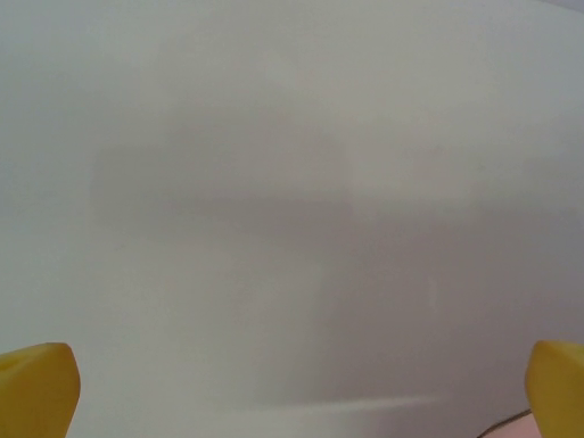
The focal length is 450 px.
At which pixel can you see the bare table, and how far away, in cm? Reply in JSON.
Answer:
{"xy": [282, 96], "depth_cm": 33.5}

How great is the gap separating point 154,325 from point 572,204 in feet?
1.180

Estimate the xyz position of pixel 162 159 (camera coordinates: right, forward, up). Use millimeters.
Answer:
(-84, 288, 38)

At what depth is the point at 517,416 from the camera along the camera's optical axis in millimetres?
299

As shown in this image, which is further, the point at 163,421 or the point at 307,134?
the point at 307,134

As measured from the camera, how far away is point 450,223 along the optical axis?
0.340 meters

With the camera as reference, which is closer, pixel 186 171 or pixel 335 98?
pixel 186 171

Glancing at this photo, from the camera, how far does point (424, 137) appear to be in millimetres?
363

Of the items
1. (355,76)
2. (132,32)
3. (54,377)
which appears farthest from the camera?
(355,76)

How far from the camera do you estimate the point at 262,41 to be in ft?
1.140

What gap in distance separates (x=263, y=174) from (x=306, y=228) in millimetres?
47

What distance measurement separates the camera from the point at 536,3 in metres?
0.486

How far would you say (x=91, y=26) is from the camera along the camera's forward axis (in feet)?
1.006

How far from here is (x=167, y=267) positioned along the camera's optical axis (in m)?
0.266

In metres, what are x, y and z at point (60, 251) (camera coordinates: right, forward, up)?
(-0.129, 0.252, -0.018)

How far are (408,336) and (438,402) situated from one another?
44mm

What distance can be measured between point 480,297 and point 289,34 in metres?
0.253

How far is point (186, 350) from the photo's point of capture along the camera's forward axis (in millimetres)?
254
